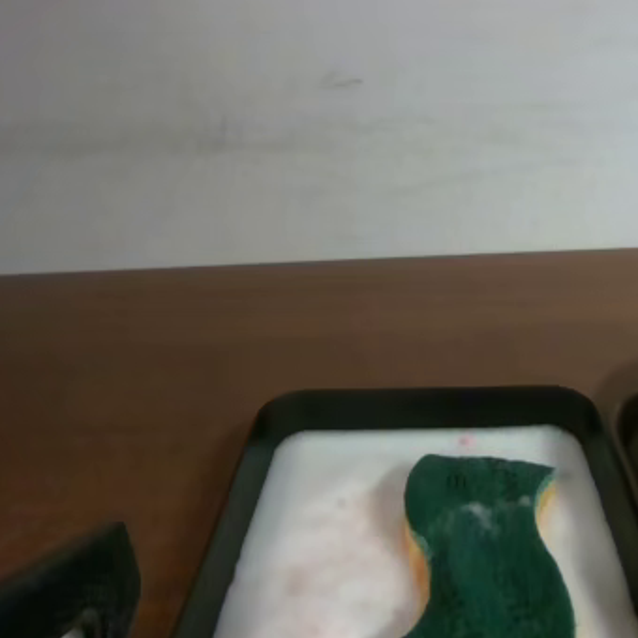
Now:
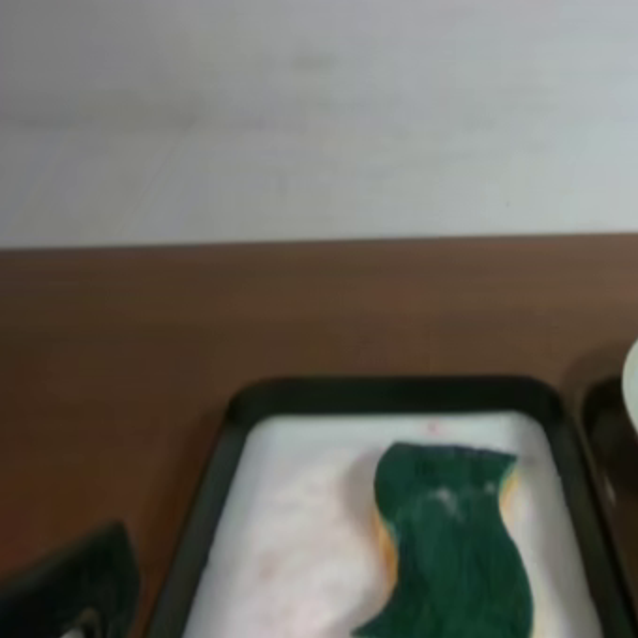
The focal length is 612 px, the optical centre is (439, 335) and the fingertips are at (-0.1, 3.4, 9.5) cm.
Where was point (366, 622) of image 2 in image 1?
out of view
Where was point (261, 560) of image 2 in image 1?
[289, 576]
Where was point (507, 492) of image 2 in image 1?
[543, 506]
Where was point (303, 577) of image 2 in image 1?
[331, 594]
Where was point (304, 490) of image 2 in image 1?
[333, 505]
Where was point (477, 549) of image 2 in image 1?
[513, 564]
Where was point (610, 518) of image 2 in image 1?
out of view
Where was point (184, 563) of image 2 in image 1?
[209, 578]
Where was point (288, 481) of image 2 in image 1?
[316, 496]
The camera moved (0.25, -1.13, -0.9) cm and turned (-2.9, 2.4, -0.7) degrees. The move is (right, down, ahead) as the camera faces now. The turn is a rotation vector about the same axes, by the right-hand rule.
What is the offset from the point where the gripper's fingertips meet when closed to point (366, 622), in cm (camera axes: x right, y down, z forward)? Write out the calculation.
Same point in image 1: out of view, so can't triangulate
Depth ≈ 24.5 cm
Right of the camera = (x - centre x) * depth / focal length = (366 - 439) * 24.5 / 612 = -2.9 cm
Down from the camera = (y - centre y) * depth / focal length = (622 - 335) * 24.5 / 612 = 11.5 cm
Offset = (right, down, depth) - fingertips = (-2.9, 11.5, 24.5) - (-0.1, 3.4, 9.5) = (-2.8, 8.1, 15.0) cm
Between the fingers? no
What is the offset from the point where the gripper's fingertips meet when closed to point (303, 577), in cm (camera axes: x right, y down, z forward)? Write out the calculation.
Same point in image 1: (331, 594)
Lens distortion: small
Corrected for the turn = (331, 594) rotated by (2.9, -2.4, 0.7) degrees = (304, 559)
Parallax in y = 559 - 577 = -18 px
Pixels from centre = 559 - 335 = 224 px
Depth = (focal length * move down - pixels from centre * move ahead) / parallax = (612 * (-1.13) - 224 * (-0.9)) / (-18) = (-691.56 - (-201.6)) / (-18) = -489.96 / (-18) = 27.2 cm
Right of the camera = (x - centre x) * depth / focal length = (303 - 439) * 27.2 / 612 = -6.0 cm
Down from the camera = (y - centre y) * depth / focal length = (577 - 335) * 27.2 / 612 = 10.8 cm
Offset = (right, down, depth) - fingertips = (-6.0, 10.8, 27.2) - (-0.1, 3.4, 9.5) = (-5.9, 7.4, 17.7) cm
Between the fingers? no
